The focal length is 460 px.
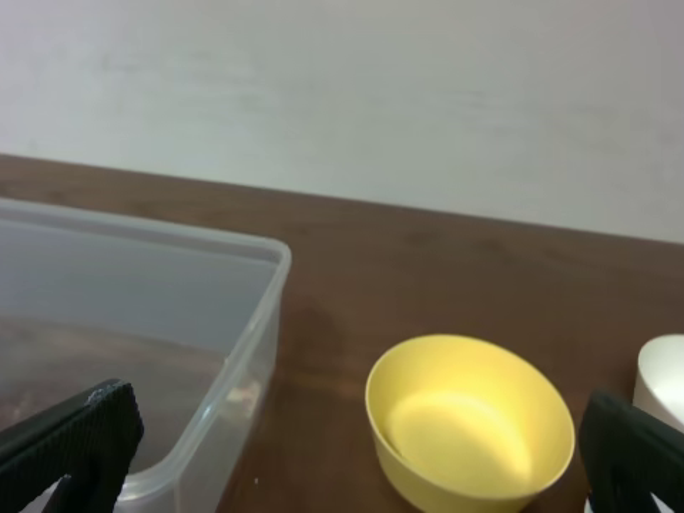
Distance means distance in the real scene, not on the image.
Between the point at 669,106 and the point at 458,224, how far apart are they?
0.253 metres

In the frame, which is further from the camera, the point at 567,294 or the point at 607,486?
the point at 567,294

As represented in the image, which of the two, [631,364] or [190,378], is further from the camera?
[631,364]

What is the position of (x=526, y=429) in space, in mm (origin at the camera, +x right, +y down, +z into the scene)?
(118, 110, 291)

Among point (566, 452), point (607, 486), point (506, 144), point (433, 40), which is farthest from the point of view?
point (506, 144)

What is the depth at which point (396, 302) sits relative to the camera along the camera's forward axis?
419mm

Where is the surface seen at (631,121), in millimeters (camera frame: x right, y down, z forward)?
(316, -147, 493)

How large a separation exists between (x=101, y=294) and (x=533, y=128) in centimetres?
46.4

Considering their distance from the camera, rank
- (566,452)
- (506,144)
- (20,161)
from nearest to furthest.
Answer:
1. (566,452)
2. (506,144)
3. (20,161)

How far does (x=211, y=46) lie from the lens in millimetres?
545

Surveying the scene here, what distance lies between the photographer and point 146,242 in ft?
1.061

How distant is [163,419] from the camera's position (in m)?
0.294

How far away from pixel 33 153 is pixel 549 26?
688mm

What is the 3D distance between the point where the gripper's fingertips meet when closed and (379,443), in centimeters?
16.5

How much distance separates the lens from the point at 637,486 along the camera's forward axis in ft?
0.251

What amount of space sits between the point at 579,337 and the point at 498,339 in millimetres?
74

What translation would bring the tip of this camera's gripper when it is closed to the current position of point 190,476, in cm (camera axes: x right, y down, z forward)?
(-6.5, 5.7, 9.8)

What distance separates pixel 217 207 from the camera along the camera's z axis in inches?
22.18

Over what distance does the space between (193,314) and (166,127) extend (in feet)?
1.181

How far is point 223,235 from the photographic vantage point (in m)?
0.316

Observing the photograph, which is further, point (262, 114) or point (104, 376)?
point (262, 114)

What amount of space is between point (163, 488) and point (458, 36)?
0.486 m

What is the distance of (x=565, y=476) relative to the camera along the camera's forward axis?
0.276 meters

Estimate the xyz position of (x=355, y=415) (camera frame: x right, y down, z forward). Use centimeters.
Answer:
(0.9, 10.5, 30.7)

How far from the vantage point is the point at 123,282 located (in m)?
0.342

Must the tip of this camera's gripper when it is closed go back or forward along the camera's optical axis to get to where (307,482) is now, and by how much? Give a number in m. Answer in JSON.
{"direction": "forward", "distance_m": 0.169}

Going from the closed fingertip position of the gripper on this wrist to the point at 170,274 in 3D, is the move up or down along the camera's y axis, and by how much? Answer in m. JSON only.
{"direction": "up", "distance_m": 0.022}
